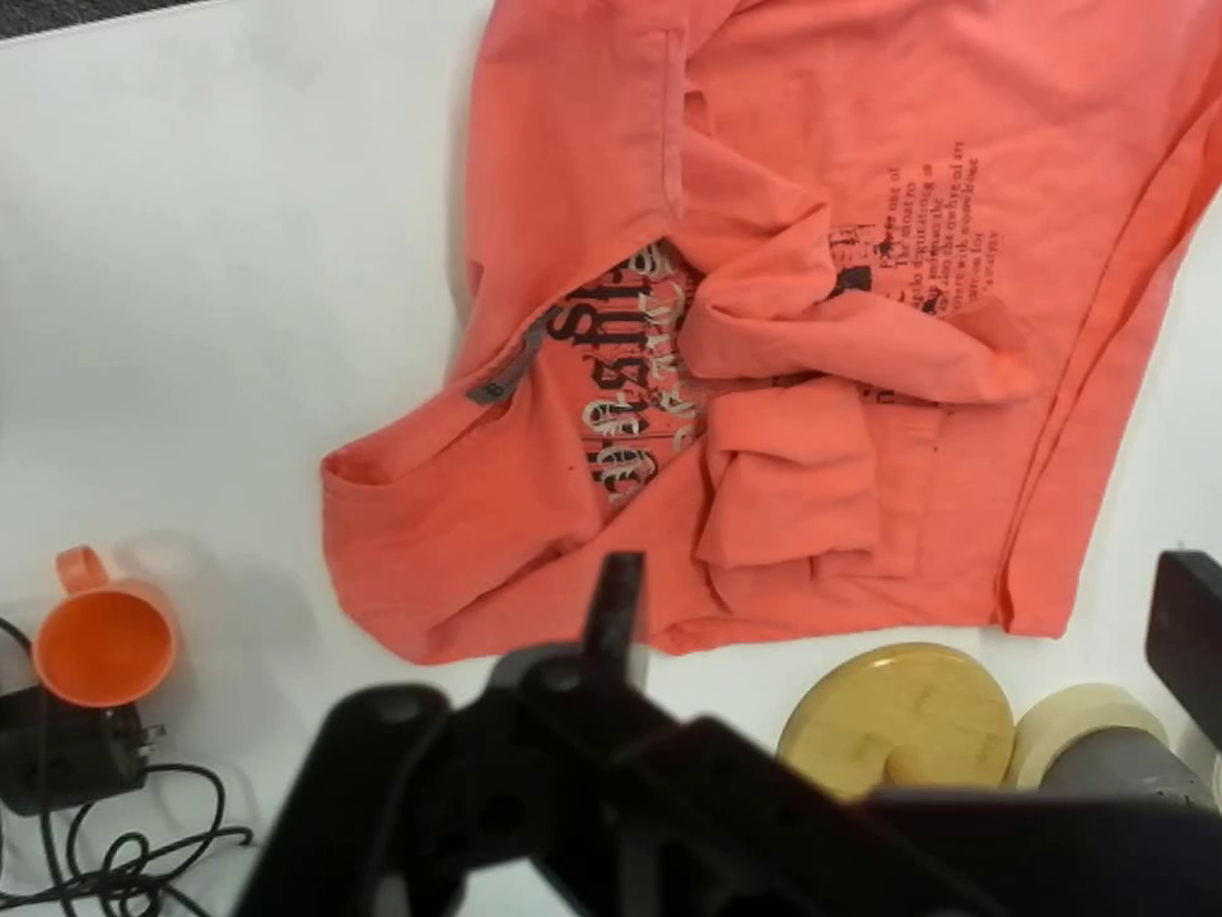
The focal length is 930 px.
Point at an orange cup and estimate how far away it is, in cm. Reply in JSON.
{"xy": [107, 634], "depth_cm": 47.0}
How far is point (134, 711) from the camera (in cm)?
50.0
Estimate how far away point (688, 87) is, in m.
0.437
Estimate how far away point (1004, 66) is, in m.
0.481
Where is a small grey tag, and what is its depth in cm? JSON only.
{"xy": [503, 383], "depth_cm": 45.9}
